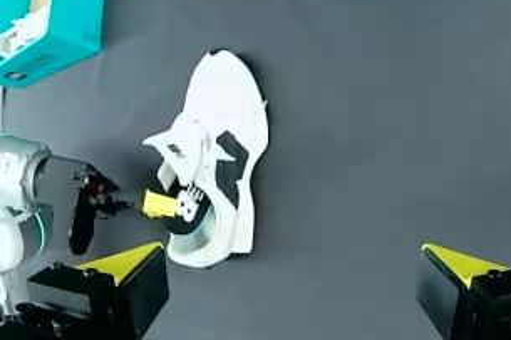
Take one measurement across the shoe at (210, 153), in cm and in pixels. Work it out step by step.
Actual size: about 24.8 cm
Endpoints: (193, 72), (232, 252)
Size in the image = sqrt((232 - 193)^2 + (252 - 72)^2) = 184 px
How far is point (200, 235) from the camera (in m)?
0.425
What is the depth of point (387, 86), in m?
0.437
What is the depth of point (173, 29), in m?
0.551
